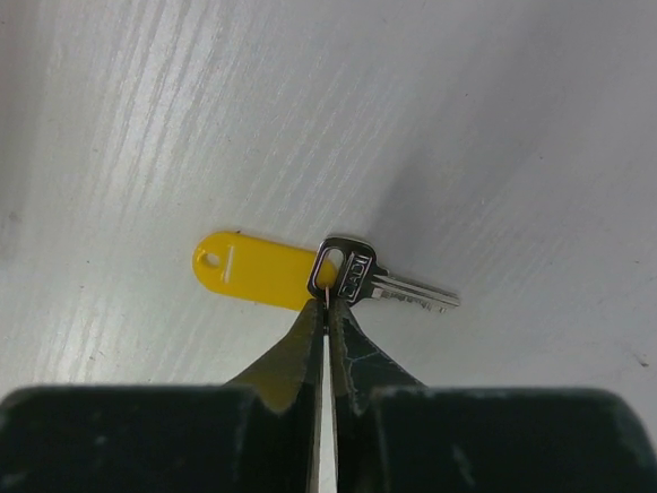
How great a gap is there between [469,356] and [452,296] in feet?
0.090

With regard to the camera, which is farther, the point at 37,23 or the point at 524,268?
the point at 524,268

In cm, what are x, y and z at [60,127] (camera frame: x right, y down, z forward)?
(-8.1, -3.6, 13.4)

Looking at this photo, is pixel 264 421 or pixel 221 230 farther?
pixel 221 230

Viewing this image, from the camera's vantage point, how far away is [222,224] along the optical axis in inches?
5.70

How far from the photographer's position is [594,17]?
11.8 cm

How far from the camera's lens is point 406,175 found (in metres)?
0.137

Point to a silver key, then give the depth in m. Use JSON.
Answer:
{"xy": [391, 283], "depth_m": 0.151}

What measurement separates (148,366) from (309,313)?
83 mm

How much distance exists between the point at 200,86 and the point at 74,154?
4.6 centimetres

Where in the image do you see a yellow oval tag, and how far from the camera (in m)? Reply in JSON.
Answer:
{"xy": [250, 267], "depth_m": 0.150}

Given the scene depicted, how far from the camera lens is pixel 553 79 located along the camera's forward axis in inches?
4.88

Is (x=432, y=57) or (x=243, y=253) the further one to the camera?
(x=243, y=253)

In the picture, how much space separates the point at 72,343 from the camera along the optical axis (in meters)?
0.166

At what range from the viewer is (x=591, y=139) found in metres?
0.130

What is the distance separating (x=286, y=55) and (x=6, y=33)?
78 millimetres

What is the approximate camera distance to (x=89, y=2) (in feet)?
0.394

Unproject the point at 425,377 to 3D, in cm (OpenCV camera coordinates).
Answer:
(3.7, 5.0, 16.8)

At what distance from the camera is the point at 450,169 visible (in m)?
0.135
